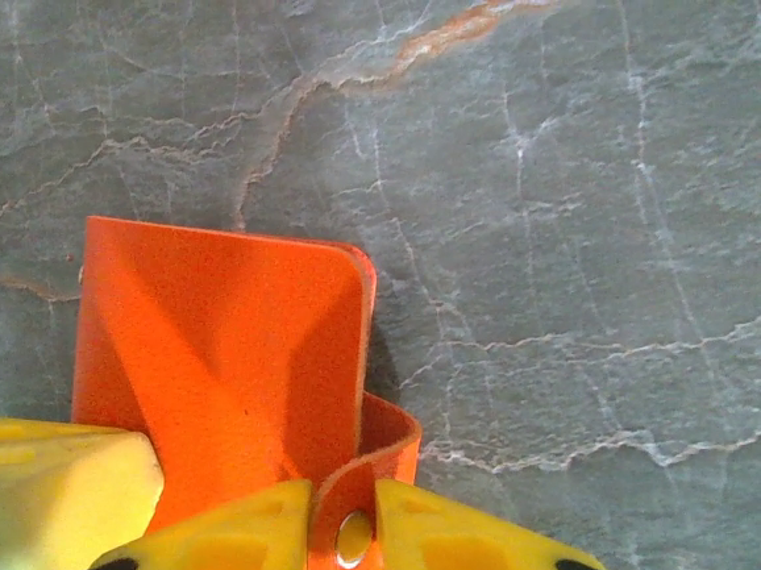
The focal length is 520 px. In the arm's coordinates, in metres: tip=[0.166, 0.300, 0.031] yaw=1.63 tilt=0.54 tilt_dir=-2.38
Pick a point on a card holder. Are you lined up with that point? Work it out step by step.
Card holder: pixel (223, 357)
Where the gripper would land: (347, 505)
Offset right in the picture: about -0.026 m
Offset up in the picture: about 0.027 m
Picture right, in the arm's axes = (cos(yaw), sin(yaw)) = (cos(1.63), sin(1.63)) = (-0.059, 0.998)
Picture up, in the arm's axes = (-sin(yaw), cos(yaw)) = (-0.998, -0.059)
Move = offset right * picture right + offset up * picture up = -0.026 * (-0.059, 0.998) + 0.027 * (-0.998, -0.059) = (-0.025, -0.028) m
New position = tip + move = (0.166, 0.300) + (-0.025, -0.028) = (0.141, 0.272) m
Length of the move = sqrt((-0.025)^2 + (-0.028)^2) = 0.038 m
Lined up (within 0.02 m)? 0.038 >= 0.02, so no
